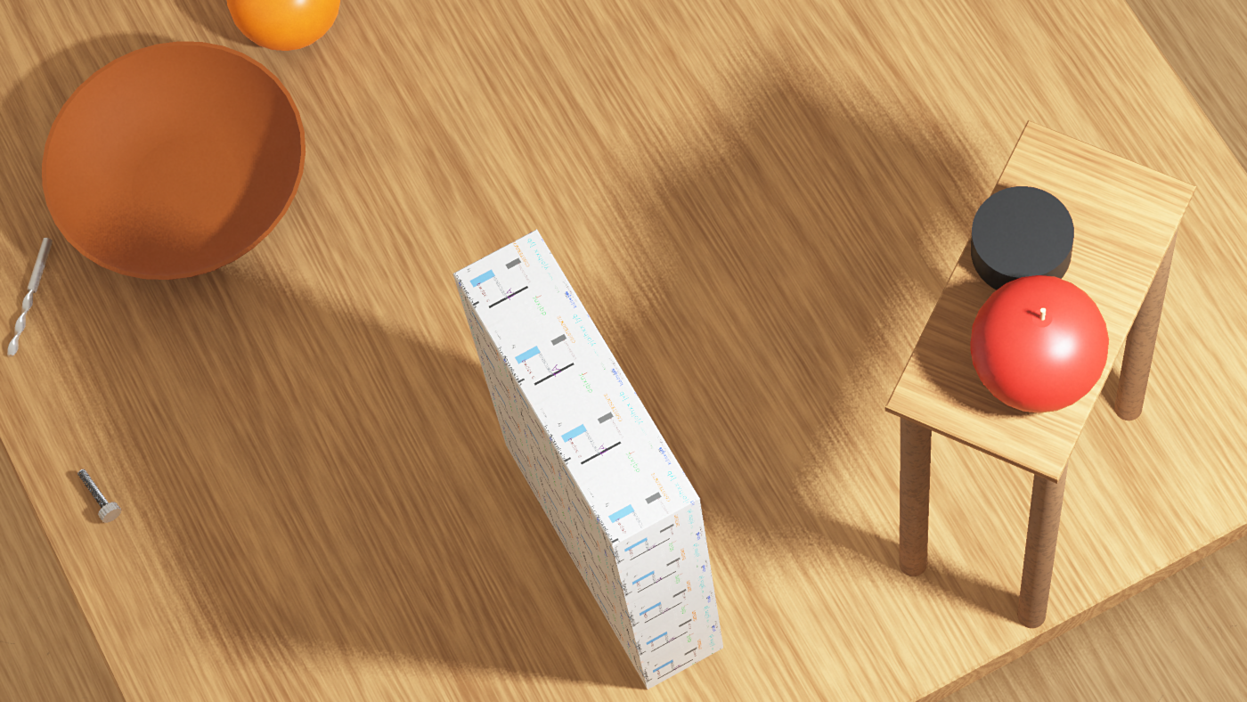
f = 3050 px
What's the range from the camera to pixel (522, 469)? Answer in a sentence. That's 6.4 feet.
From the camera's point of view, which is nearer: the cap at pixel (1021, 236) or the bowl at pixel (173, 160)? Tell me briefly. Closer: the cap
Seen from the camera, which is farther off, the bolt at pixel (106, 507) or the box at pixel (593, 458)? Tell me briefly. Probably the bolt.
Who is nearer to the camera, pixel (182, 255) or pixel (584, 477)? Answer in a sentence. That's pixel (584, 477).
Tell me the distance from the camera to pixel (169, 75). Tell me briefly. Depth: 6.9 feet.
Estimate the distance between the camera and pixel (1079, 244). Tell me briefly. Estimated at 5.6 feet.
